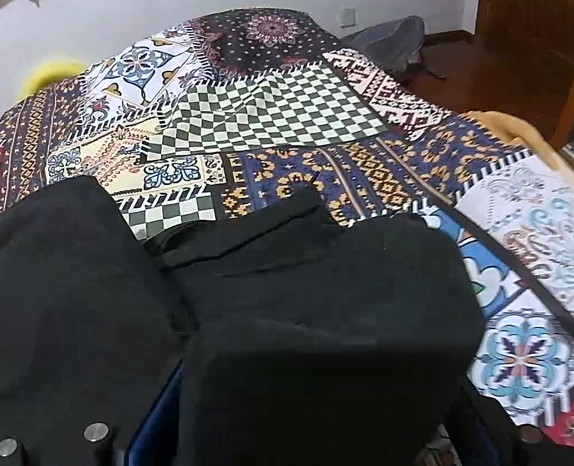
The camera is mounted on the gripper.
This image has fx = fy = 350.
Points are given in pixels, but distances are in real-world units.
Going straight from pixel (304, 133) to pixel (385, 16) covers 151.4 cm.
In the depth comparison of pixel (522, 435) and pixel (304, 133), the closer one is pixel (522, 435).
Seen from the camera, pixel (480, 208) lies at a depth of 22.5 cm.
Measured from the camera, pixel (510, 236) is 19.3 cm away.
